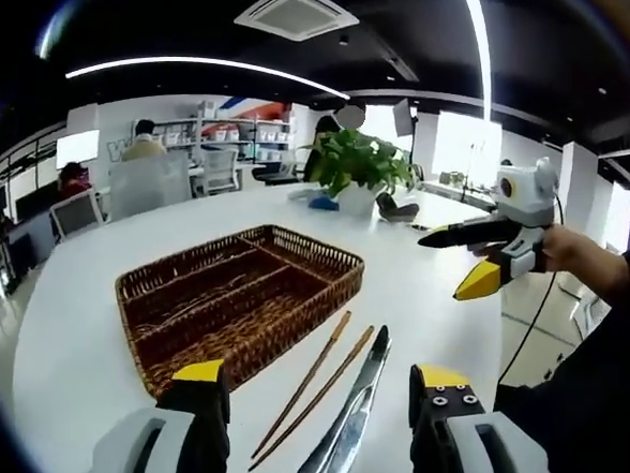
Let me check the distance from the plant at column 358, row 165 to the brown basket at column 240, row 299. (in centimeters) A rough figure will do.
55 centimeters
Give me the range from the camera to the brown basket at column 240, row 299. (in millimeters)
274 millimeters
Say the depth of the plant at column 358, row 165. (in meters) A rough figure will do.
0.67 meters
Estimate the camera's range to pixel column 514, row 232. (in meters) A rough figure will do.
0.19 meters
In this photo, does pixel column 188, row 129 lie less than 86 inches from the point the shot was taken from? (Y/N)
N
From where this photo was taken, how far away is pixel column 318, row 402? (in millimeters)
176 millimeters
